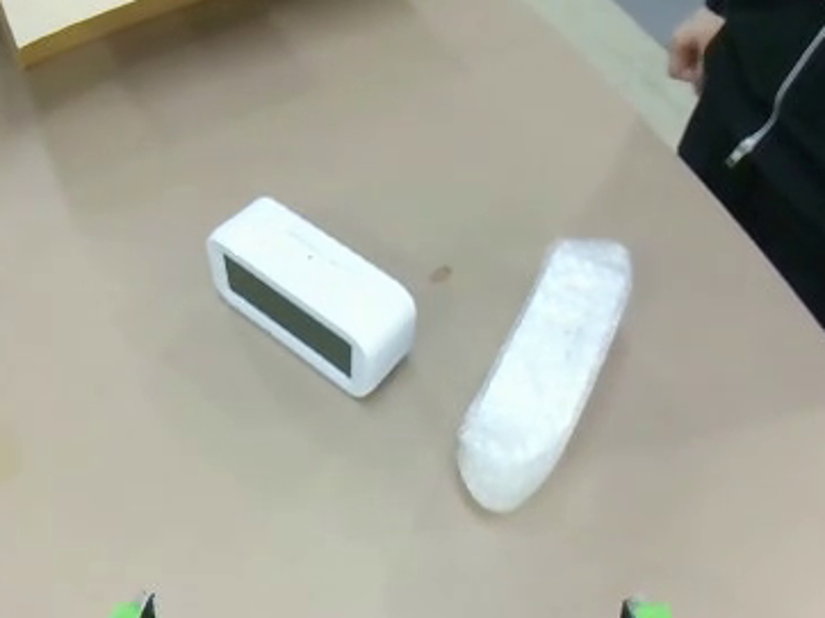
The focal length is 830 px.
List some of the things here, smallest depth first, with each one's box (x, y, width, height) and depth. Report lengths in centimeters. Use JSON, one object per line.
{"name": "bubble wrapped package", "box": [458, 239, 173, 274], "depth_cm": 43.7}
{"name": "white digital clock", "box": [207, 198, 210, 199], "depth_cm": 47.4}

